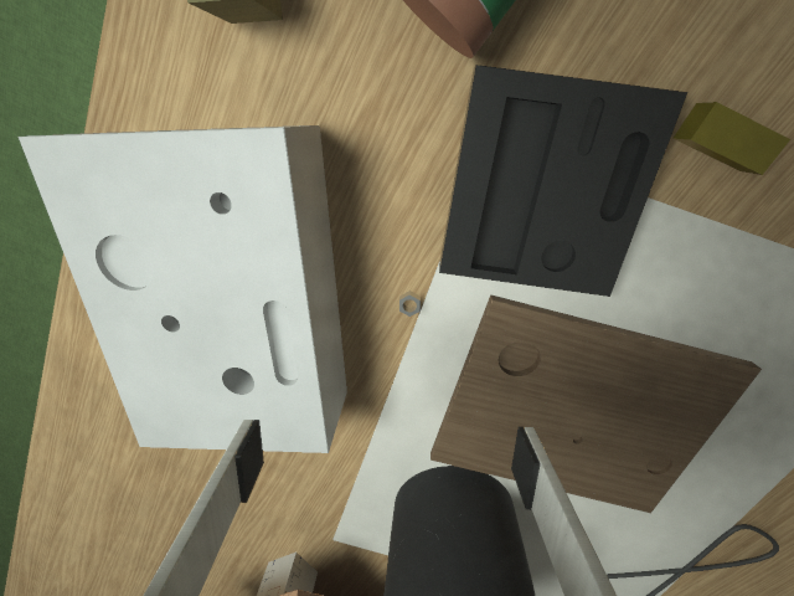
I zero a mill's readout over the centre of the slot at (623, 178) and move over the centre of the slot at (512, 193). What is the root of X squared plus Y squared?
2.7 in.
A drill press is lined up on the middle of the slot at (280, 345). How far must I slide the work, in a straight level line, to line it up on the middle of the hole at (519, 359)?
6.7 in.
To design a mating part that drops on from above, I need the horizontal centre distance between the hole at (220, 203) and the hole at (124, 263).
3.0 in.
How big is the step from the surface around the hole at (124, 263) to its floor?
0.2 in.
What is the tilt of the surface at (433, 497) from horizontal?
88 degrees.
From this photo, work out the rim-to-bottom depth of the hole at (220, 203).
0.4 in.
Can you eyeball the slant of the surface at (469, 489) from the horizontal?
88 degrees.
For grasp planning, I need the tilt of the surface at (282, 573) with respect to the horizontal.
90 degrees.
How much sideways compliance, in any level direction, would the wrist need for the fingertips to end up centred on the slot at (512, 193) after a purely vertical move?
4.0 in.
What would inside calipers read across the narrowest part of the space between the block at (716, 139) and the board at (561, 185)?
0.4 in.
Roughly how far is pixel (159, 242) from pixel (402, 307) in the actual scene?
6.5 in.
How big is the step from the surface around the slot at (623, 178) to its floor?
0.5 in.
